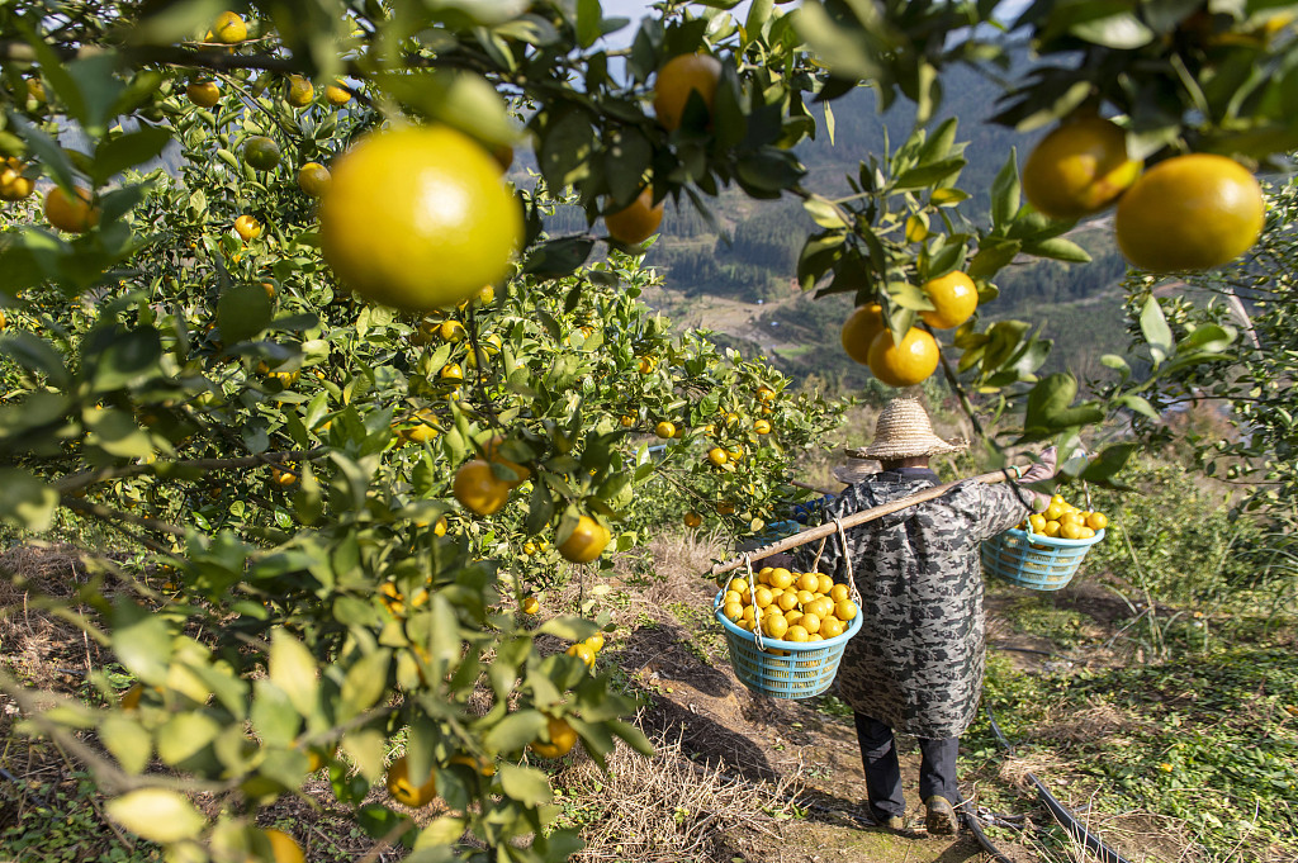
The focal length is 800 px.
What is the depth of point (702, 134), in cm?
111.4
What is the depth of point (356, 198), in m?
0.937
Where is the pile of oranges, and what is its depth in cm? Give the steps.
Pixel: (790, 605)
Edge pixels: (721, 600), (857, 611)
Size in the image = √((857 − 721)² + (611 − 600)²) = 136 px
Real size ≈ 46.5 cm
Distance = focal length × real size ÷ size in the image = 800 × 46.5 ÷ 136 = 273.5 cm
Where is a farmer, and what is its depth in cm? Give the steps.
Pixel: (918, 608)
Edge pixels: (903, 826), (922, 407)
Size in the image = √((922 − 903)² + (826 − 407)²) = 419 px
Real size ≈ 156.1 cm
Distance = focal length × real size ÷ size in the image = 800 × 156.1 ÷ 419 = 298.0 cm
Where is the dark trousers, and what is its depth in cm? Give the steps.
Pixel: (893, 769)
Edge pixels: (861, 755), (958, 786)
Size in the image = √((958 − 861)² + (786 − 755)²) = 102 px
Real size ≈ 39.9 cm
Distance = focal length × real size ÷ size in the image = 800 × 39.9 ÷ 102 = 312.9 cm
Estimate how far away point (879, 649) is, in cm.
301.3
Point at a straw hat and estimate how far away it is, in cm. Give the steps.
Pixel: (906, 435)
Edge pixels: (844, 450), (966, 440)
Size in the image = √((966 − 844)² + (450 − 440)²) = 122 px
Real size ≈ 50.4 cm
Distance = focal length × real size ÷ size in the image = 800 × 50.4 ÷ 122 = 330.5 cm
